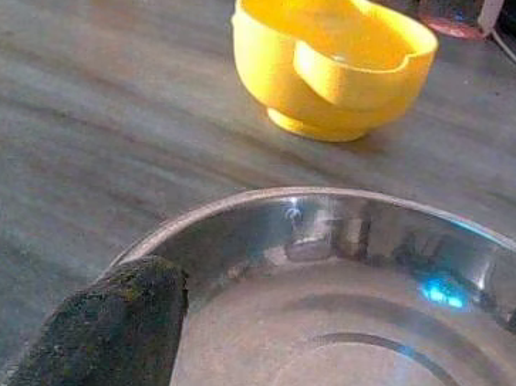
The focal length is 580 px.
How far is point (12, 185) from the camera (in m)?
0.232
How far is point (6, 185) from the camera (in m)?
0.231
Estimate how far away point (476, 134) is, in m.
0.366
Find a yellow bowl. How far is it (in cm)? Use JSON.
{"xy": [334, 63], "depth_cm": 25.0}
